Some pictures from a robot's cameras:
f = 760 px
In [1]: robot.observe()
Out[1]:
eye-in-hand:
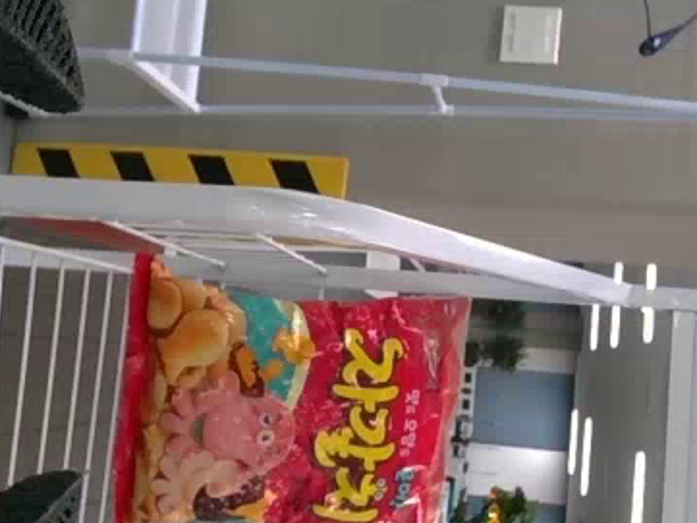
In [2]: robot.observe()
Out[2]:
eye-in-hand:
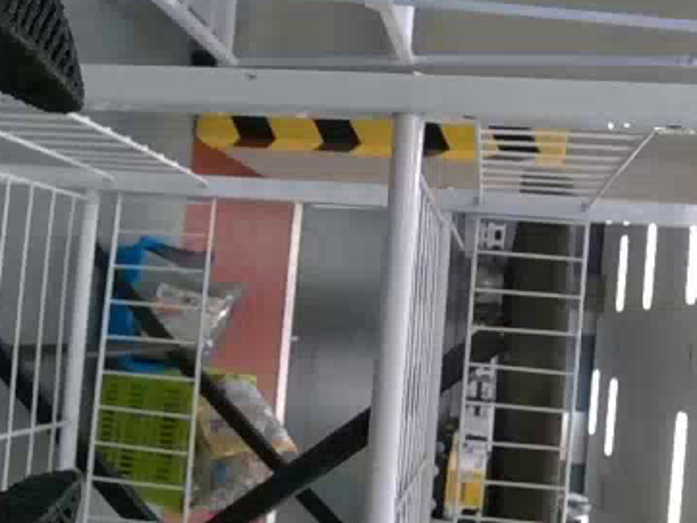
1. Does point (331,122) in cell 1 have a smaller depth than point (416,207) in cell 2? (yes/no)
No.
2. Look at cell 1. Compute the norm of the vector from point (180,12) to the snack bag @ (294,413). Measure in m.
1.26 meters.
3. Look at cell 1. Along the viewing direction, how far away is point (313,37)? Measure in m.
1.69 meters.
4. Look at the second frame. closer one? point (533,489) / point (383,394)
Point (383,394).
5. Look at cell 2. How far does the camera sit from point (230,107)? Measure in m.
0.30 meters.
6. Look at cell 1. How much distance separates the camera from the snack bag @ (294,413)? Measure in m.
0.46 meters.
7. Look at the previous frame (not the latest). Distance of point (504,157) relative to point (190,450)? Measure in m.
1.23 meters.
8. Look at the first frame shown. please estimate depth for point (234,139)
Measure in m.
1.69 meters.
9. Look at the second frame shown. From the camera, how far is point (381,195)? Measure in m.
0.54 meters.
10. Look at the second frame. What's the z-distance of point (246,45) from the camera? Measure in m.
1.66 meters.
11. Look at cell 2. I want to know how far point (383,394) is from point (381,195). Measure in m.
0.28 meters.
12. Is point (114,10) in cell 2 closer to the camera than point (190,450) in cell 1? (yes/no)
No.
